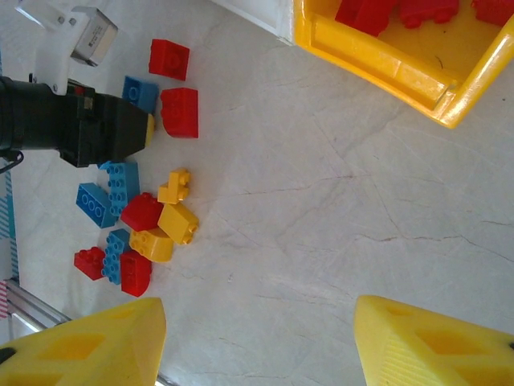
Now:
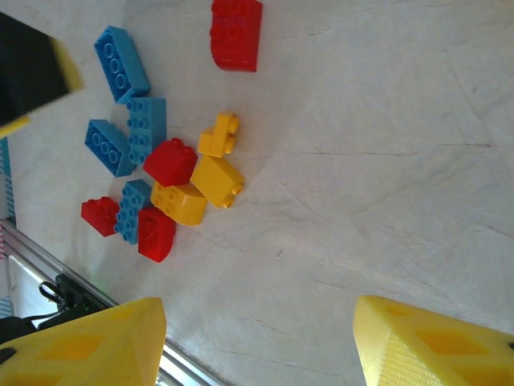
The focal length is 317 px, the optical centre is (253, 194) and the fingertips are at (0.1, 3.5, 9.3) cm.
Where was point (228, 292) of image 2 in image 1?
[196, 317]
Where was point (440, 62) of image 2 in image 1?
[312, 122]
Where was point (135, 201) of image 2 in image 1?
[117, 247]
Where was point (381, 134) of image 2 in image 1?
[285, 175]
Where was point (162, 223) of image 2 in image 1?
[139, 262]
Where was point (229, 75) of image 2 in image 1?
[179, 141]
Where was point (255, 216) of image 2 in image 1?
[210, 248]
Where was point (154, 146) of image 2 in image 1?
[129, 200]
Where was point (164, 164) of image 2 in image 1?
[136, 213]
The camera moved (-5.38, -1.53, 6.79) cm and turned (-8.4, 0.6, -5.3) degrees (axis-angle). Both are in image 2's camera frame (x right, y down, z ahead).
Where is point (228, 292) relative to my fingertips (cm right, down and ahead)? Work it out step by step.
Match in image 1: (196, 317)
Lens distortion: small
With the camera's turn undone = (196, 317) rotated by (8.4, -0.6, 5.3) degrees = (187, 261)
Disparity in x = 187 - 228 = -41 px
Pixels from centre = 187 - 253 = -66 px
Depth = (focal length · move right - pixels from centre · move ahead) / disparity = (317 · (-5.38) - (-66) · 6.79) / (-41) = (-1705.46 - (-448.14)) / (-41) = -1257.32 / (-41) = 30.7 cm
Right of the camera = (x - centre x) · depth / focal length = (228 - 253) · 30.7 / 317 = -2.4 cm
Down from the camera = (y - centre y) · depth / focal length = (292 - 194) · 30.7 / 317 = 9.5 cm
Offset = (right, down, depth) - fingertips = (-2.4, 9.5, 30.7) - (0.1, 3.5, 9.3) = (-2.5, 6.0, 21.4) cm
If I closed now, would that point be between the fingertips? no
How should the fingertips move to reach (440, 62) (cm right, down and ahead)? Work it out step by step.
Match in image 1: (312, 122)
Lens distortion: small
With the camera's turn undone = (312, 122) rotated by (8.4, -0.6, 5.3) degrees = (320, 77)
Disparity in x = 320 - 440 = -120 px
Pixels from centre = 320 - 253 = 67 px
Depth = (focal length · move right - pixels from centre · move ahead) / disparity = (317 · (-5.38) - 67 · 6.79) / (-120) = (-1705.46 - 454.93) / (-120) = -2160.39 / (-120) = 18.0 cm
Right of the camera ≈ 10.8 cm
Down from the camera ≈ -7.6 cm
Offset = (right, down, depth) - fingertips = (10.8, -7.6, 18.0) - (0.1, 3.5, 9.3) = (10.7, -11.1, 8.7) cm
If I closed now, would that point be between the fingertips? no
